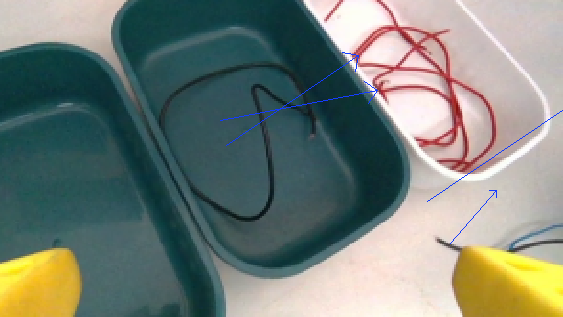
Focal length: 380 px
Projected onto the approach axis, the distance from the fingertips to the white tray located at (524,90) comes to 0.262 m.
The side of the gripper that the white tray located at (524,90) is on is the right.
